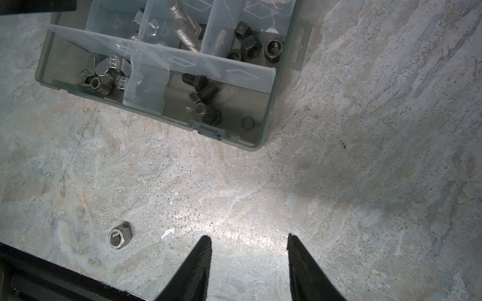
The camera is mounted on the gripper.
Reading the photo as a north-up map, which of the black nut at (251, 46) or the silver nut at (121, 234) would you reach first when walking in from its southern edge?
the silver nut

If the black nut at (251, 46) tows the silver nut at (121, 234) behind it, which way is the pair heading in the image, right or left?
right

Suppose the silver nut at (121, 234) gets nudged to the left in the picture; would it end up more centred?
no

